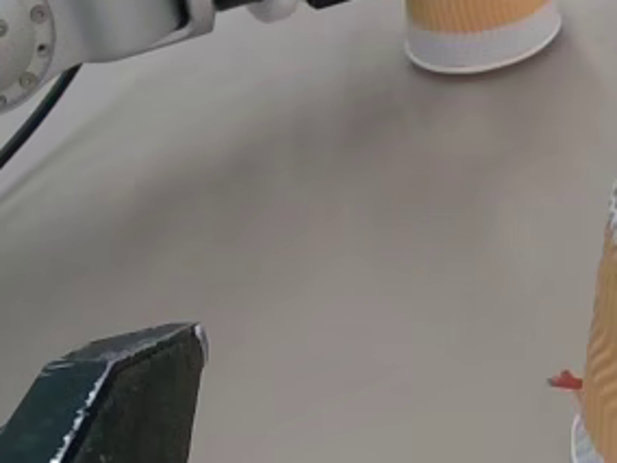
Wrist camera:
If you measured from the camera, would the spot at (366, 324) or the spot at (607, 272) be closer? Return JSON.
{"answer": "spot at (607, 272)"}
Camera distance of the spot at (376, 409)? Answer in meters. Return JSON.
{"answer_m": 0.257}
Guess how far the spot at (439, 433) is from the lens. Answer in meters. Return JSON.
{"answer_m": 0.245}
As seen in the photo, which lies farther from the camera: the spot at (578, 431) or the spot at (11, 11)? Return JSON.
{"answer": "spot at (11, 11)"}
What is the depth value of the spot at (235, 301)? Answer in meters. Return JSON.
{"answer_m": 0.310}
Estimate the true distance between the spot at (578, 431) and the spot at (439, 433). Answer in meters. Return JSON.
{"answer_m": 0.040}
